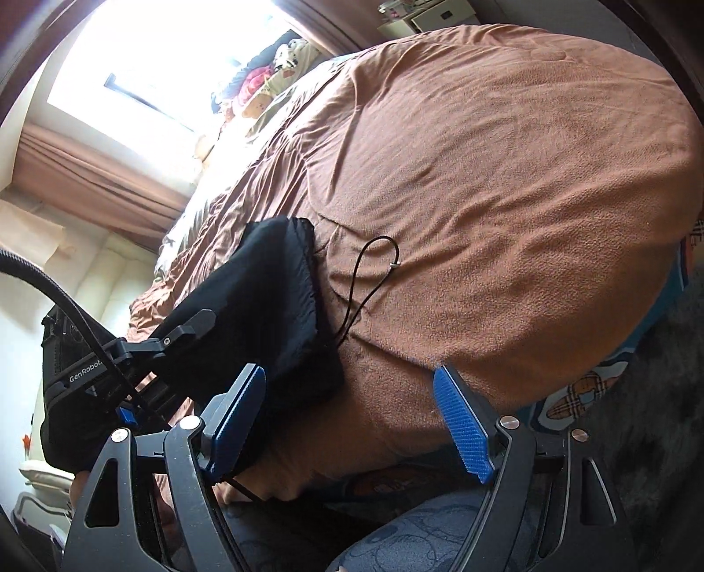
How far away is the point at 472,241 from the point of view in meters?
0.188

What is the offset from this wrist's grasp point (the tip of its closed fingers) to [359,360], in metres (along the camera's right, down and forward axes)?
(0.006, 0.014, 0.091)

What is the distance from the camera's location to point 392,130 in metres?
0.326

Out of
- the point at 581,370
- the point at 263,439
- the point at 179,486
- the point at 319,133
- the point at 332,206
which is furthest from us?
the point at 319,133

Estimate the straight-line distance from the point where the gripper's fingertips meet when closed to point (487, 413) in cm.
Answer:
6.8

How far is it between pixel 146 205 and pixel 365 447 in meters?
1.832

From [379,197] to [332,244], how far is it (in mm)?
74

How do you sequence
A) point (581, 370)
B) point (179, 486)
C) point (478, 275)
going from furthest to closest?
1. point (478, 275)
2. point (581, 370)
3. point (179, 486)

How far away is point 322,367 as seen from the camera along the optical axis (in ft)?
0.715

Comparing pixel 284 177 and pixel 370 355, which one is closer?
pixel 370 355

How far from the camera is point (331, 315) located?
10.38 inches

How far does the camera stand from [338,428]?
0.686ft

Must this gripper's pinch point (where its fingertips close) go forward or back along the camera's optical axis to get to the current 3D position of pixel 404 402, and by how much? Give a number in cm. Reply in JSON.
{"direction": "forward", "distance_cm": 4.9}

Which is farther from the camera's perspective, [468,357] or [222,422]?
[468,357]

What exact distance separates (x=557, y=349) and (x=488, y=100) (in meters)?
0.263

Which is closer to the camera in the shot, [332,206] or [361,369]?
[361,369]

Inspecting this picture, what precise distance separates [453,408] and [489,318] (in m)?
0.089

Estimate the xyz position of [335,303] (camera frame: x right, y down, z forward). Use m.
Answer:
(-0.014, 0.005, 0.266)

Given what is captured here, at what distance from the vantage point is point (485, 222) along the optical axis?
0.605 feet

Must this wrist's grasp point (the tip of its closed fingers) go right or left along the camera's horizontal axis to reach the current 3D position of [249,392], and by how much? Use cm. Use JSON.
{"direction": "left", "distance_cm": 3.8}

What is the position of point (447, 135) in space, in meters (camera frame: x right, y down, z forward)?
(0.103, -0.172, 0.246)

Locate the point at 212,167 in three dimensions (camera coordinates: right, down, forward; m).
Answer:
(-0.805, -0.760, 1.353)

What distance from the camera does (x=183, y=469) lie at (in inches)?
2.04

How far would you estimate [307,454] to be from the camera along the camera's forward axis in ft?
0.731

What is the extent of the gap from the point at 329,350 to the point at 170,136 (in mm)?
2128

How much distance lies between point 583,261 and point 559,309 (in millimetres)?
34

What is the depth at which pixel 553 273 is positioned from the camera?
0.447 feet
